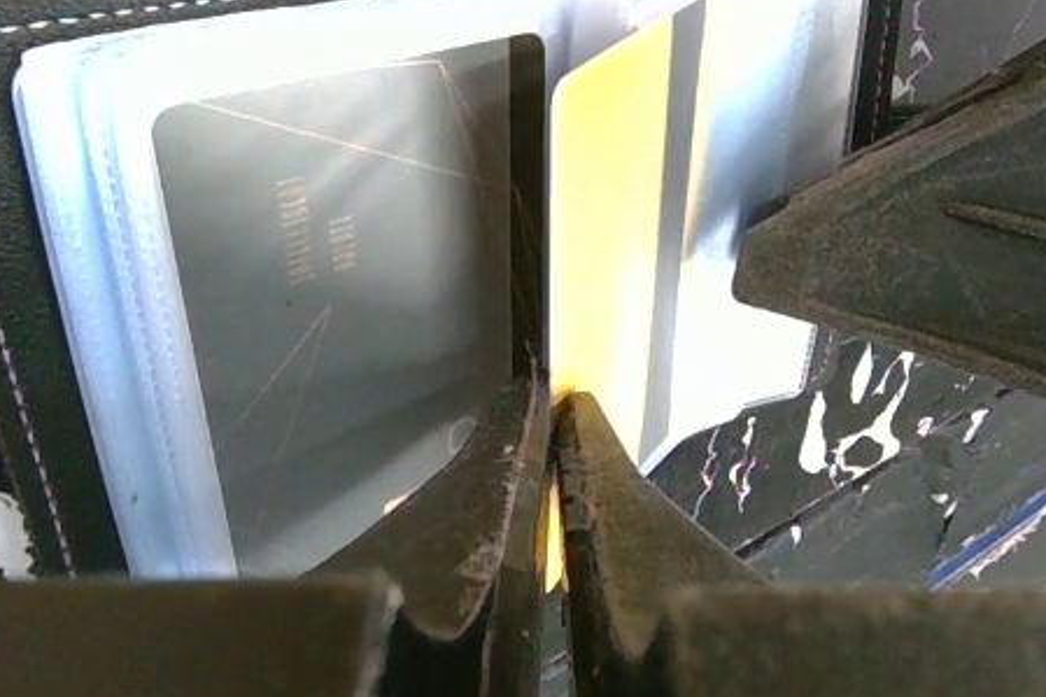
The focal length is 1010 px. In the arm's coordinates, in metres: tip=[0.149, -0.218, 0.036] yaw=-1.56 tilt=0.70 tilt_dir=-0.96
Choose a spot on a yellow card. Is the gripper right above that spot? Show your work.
Yellow card: at (613, 213)
Spot straight below the gripper: (502, 361)
Offset right in the picture ≈ 0.020 m
Offset up in the picture ≈ 0.021 m
Picture right, in the arm's axes = (cos(yaw), sin(yaw)) = (cos(-1.56), sin(-1.56)) = (0.011, -1.000)
Picture up, in the arm's axes = (-sin(yaw), cos(yaw)) = (1.000, 0.011)
Move = offset right · picture right + offset up · picture up = 0.020 · (0.011, -1.000) + 0.021 · (1.000, 0.011) = (0.021, -0.020) m
Goal = tip + move = (0.149, -0.218) + (0.021, -0.020) = (0.170, -0.238) m
Length of the move = √(0.021² + (-0.020)²) = 0.029 m
Lined up (within 0.02 m)? 0.029 ≥ 0.02, so no
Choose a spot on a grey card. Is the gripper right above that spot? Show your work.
Grey card: at (334, 297)
Spot straight below the gripper: (502, 361)
Offset right in the picture ≈ -0.027 m
Offset up in the picture ≈ 0.020 m
Picture right, in the arm's axes = (cos(yaw), sin(yaw)) = (cos(-1.56), sin(-1.56)) = (0.011, -1.000)
Picture up, in the arm's axes = (-sin(yaw), cos(yaw)) = (1.000, 0.011)
Move = offset right · picture right + offset up · picture up = -0.027 · (0.011, -1.000) + 0.020 · (1.000, 0.011) = (0.020, 0.027) m
Goal = tip + move = (0.149, -0.218) + (0.020, 0.027) = (0.169, -0.191) m
Length of the move = √(0.020² + 0.027²) = 0.034 m
Lined up (within 0.02 m)? 0.034 ≥ 0.02, so no
